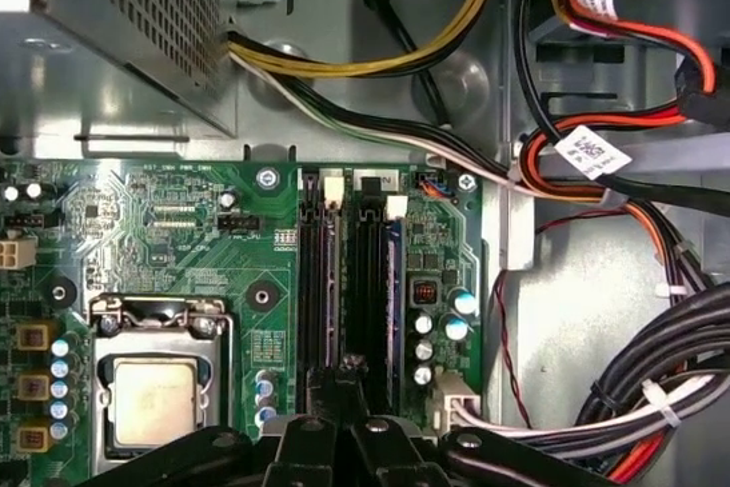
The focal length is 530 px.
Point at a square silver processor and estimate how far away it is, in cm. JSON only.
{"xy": [152, 408], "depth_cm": 18.7}
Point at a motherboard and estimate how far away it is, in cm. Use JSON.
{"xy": [84, 311], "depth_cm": 19.3}
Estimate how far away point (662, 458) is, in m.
0.212
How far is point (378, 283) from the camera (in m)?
0.180
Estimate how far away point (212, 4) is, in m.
0.153
